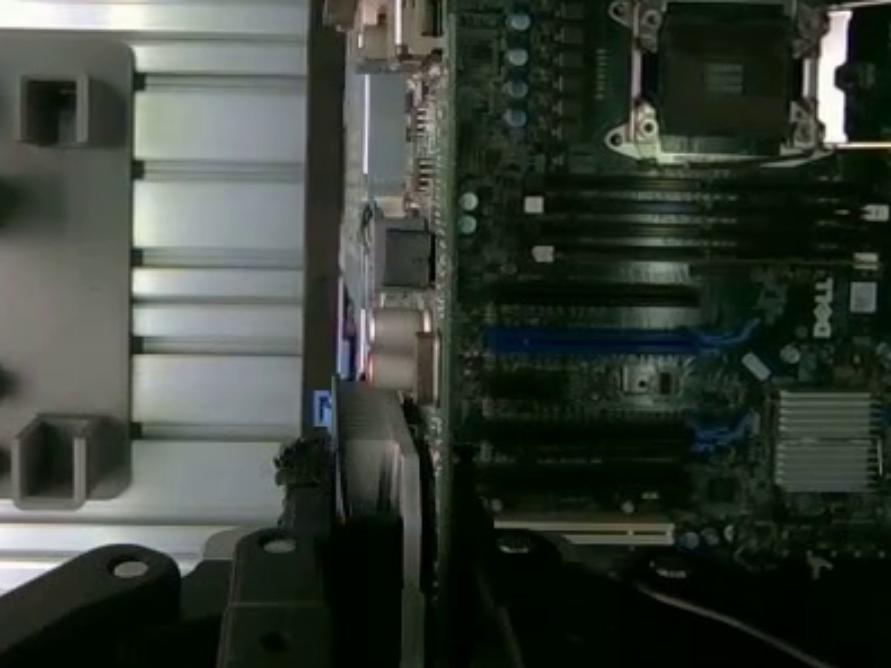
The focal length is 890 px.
1. is the square CPU chip over 0.03 m wide
Write 1 for yes and 0 for no.
1
